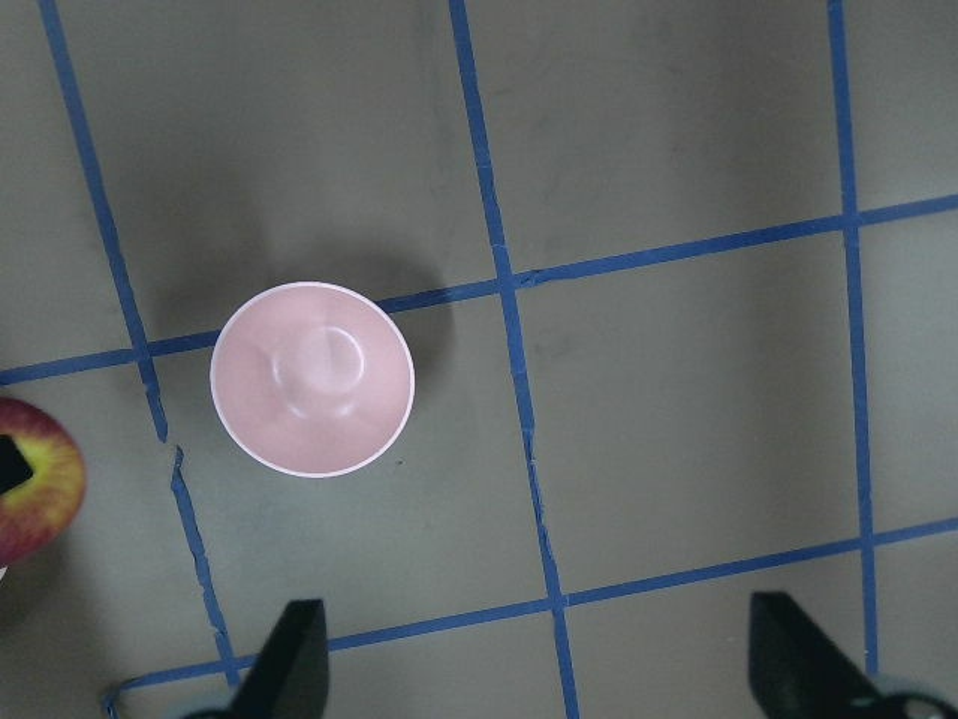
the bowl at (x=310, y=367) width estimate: 4.7 inches.
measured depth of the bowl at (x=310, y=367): 18.1 inches.
